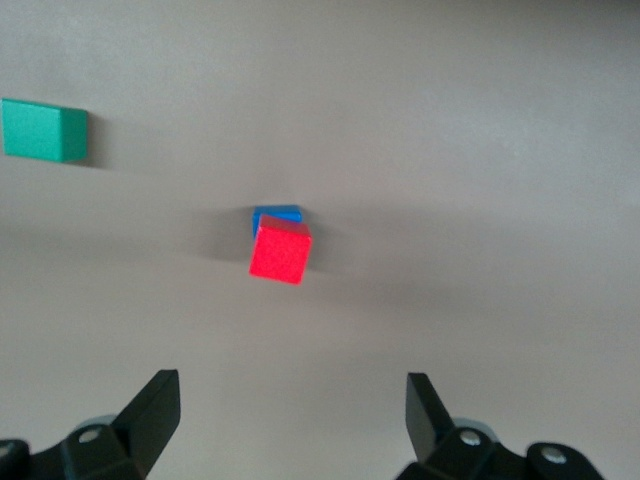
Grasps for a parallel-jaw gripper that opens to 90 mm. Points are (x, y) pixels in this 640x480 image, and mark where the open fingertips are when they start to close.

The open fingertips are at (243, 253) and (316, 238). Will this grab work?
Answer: Yes

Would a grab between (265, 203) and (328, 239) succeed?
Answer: No

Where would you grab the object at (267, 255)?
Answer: [[241, 243], [317, 245]]

